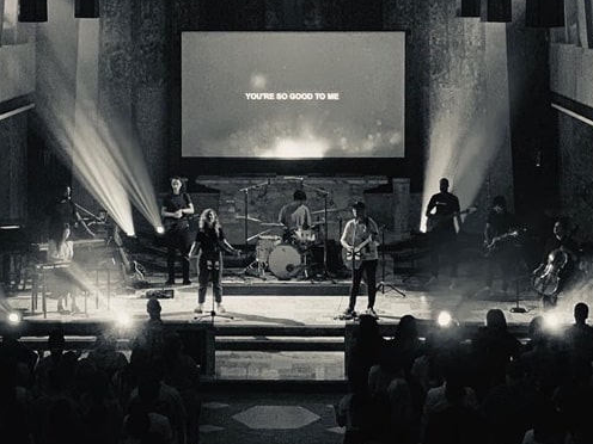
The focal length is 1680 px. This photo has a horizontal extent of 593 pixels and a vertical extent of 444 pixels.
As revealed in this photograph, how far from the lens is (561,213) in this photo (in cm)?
2731

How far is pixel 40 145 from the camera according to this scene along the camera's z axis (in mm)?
27560

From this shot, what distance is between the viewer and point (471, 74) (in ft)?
91.2

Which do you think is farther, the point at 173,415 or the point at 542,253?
the point at 542,253

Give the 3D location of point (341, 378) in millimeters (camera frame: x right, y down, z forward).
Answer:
(488, 1710, 18227)

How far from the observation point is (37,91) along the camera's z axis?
2714 cm

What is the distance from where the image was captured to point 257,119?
2813 cm

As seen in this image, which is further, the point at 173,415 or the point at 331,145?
the point at 331,145

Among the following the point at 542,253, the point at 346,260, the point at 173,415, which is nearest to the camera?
the point at 173,415

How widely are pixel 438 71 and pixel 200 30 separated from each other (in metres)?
4.08

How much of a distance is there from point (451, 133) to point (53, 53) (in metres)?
6.71

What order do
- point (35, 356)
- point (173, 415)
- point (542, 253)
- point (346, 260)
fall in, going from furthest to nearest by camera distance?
point (542, 253)
point (346, 260)
point (35, 356)
point (173, 415)

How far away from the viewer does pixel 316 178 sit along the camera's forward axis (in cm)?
2816

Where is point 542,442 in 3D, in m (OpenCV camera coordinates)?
(1.46, 1.31, 9.96)

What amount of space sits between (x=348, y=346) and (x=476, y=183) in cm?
993

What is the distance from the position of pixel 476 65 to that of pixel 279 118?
3.40 metres

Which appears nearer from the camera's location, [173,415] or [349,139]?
[173,415]

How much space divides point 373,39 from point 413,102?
1884 mm

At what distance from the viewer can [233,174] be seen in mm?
28624

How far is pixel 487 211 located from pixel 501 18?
9.73m

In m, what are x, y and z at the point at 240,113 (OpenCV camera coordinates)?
(-0.93, -1.81, 28.12)

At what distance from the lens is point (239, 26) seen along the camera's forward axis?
99.4 ft

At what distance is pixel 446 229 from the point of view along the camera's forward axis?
2394 centimetres
